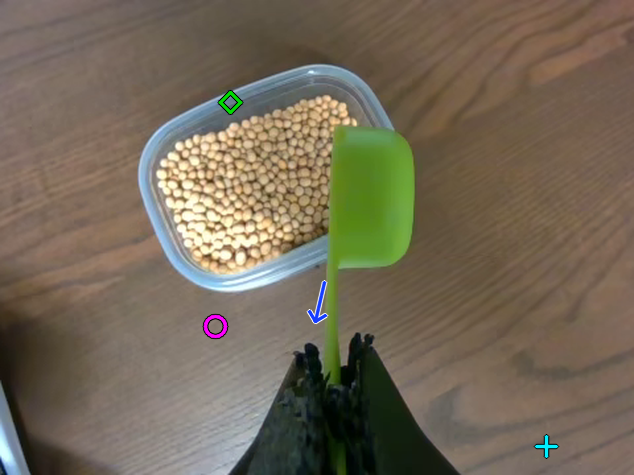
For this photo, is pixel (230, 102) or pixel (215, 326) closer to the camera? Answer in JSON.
{"answer": "pixel (230, 102)"}
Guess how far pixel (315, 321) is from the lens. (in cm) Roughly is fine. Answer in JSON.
{"answer_cm": 32}
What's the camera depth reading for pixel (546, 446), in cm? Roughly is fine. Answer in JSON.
{"answer_cm": 31}
